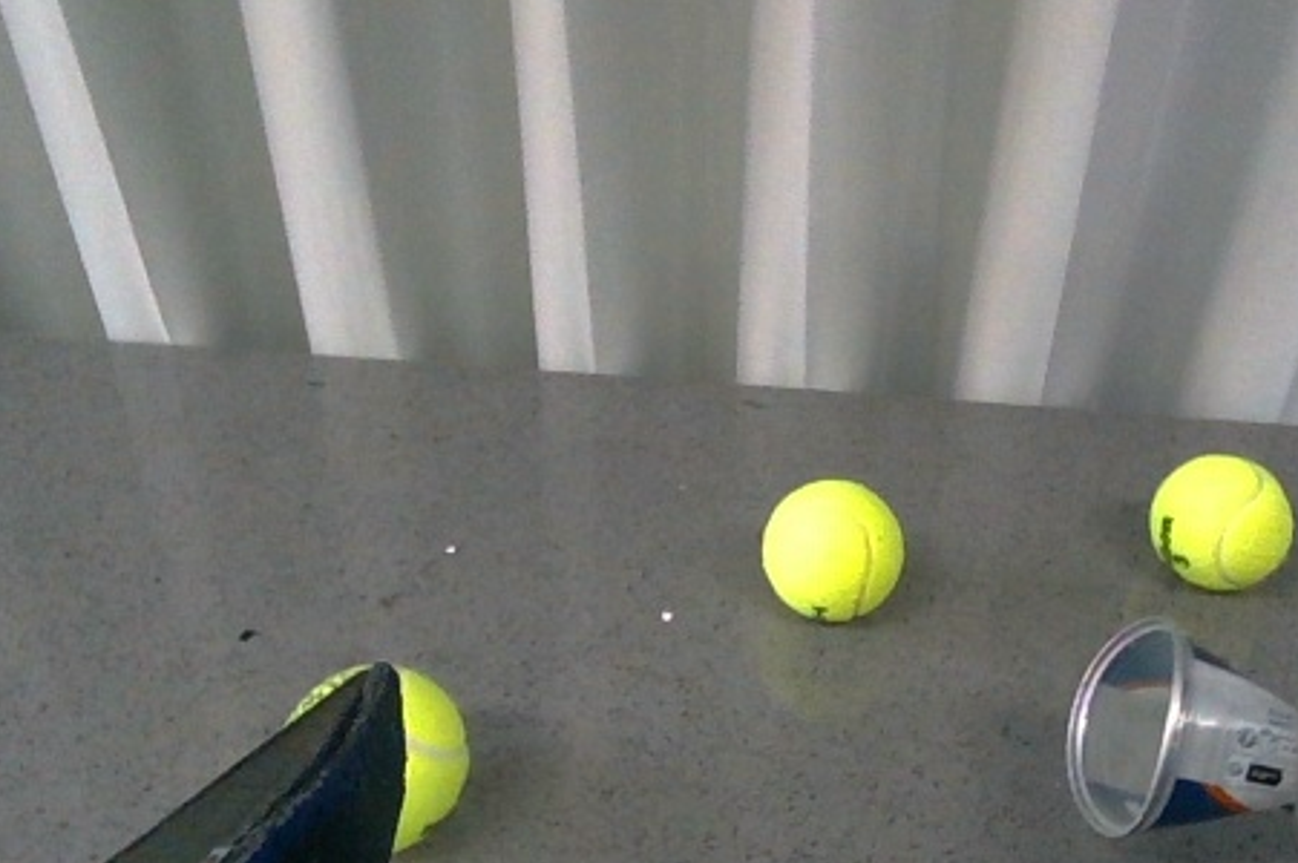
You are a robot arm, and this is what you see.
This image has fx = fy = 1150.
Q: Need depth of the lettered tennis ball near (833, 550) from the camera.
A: 52.8 centimetres
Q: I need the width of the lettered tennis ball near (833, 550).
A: 6.5 centimetres
